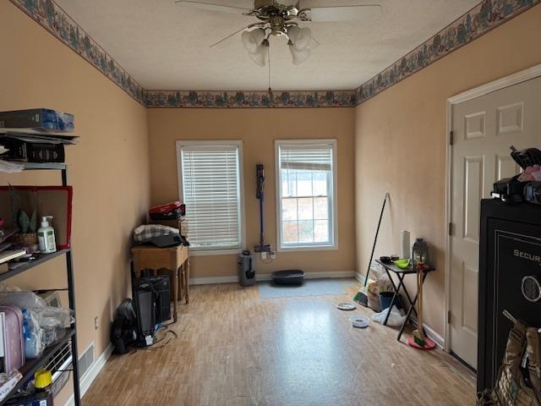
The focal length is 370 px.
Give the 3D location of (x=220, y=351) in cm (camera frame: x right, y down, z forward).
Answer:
(-44, 129, 322)

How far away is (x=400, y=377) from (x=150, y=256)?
2.61 metres

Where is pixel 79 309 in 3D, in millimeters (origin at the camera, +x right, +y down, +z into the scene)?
(-1346, 752, 2592)

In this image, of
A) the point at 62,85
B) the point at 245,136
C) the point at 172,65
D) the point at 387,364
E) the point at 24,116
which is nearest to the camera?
the point at 24,116

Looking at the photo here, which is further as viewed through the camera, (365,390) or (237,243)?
(237,243)

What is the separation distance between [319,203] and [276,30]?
325 cm

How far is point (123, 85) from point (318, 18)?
247 centimetres

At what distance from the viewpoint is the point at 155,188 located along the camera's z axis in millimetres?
5008

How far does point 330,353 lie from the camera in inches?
123

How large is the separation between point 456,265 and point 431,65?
1.72 meters

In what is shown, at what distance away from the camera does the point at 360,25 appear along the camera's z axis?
2855 mm

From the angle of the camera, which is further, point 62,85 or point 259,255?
point 259,255

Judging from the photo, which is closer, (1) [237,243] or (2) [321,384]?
(2) [321,384]

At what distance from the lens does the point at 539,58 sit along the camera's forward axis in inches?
83.1

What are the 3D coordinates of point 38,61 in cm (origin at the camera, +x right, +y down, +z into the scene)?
(-136, -83, 215)

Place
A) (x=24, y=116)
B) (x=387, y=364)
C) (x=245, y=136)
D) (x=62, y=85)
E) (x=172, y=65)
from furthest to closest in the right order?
1. (x=245, y=136)
2. (x=172, y=65)
3. (x=387, y=364)
4. (x=62, y=85)
5. (x=24, y=116)

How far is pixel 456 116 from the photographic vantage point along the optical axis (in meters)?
2.91

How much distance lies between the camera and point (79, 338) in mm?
2594

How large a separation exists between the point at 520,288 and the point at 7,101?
2.48 m

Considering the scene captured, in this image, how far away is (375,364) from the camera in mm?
2938

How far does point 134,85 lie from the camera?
4348 millimetres

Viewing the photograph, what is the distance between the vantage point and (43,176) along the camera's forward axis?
7.14 ft

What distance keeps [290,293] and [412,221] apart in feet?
6.10
